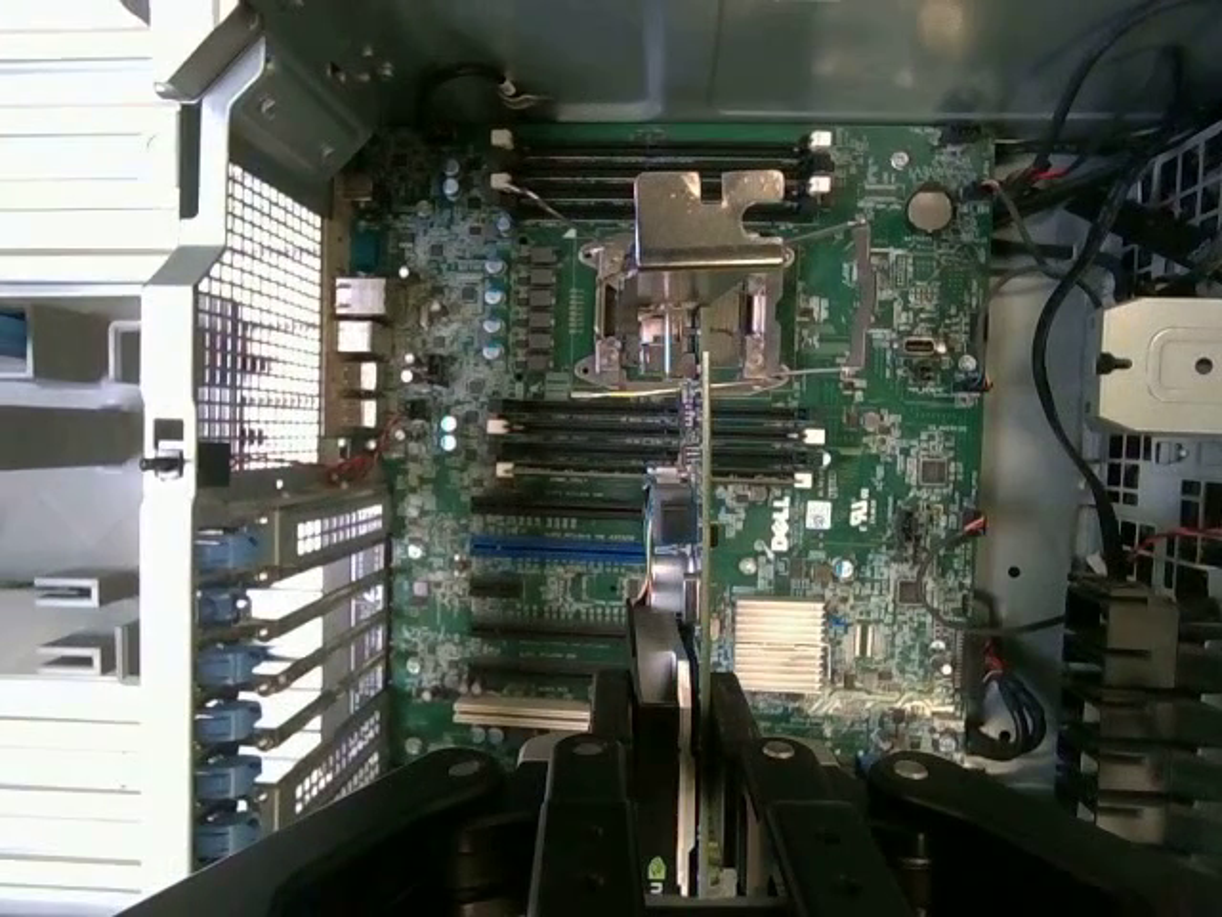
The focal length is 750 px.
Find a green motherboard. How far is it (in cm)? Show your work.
Location: (520, 459)
Edge pixels: (404, 442), (979, 440)
Size in pixels = √((979 - 404)² + (442 - 440)²) = 575 px
Actual size ≈ 27.6 cm
Distance = focal length · actual size / size in pixels = 750 · 27.6 / 575 = 36.0 cm
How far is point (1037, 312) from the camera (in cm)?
35.4
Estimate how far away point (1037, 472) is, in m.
0.36
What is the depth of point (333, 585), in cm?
31.6
